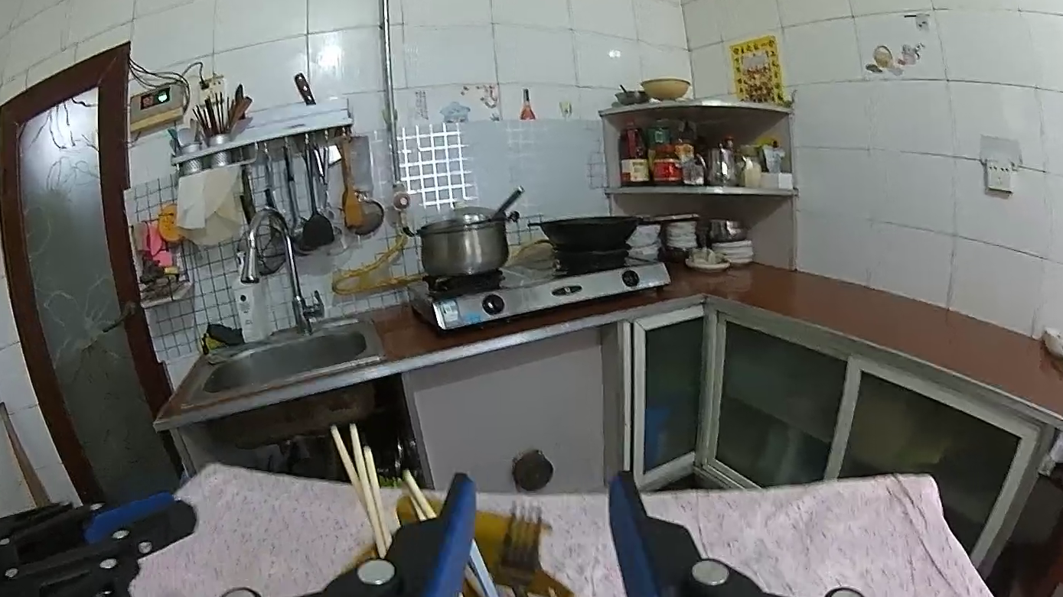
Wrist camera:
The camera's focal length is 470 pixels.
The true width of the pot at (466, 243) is 17 centimetres.
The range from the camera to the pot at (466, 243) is 120 centimetres.
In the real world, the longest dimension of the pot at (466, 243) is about 23 centimetres.
